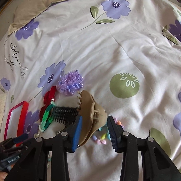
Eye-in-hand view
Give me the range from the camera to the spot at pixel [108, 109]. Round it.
17 cm

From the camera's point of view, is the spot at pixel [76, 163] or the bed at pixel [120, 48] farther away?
the bed at pixel [120, 48]

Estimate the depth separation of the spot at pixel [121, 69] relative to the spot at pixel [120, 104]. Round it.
4 cm

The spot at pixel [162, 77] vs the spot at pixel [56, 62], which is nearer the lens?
the spot at pixel [162, 77]

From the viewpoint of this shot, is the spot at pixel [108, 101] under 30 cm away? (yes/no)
yes

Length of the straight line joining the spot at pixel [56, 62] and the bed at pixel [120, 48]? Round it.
27 cm

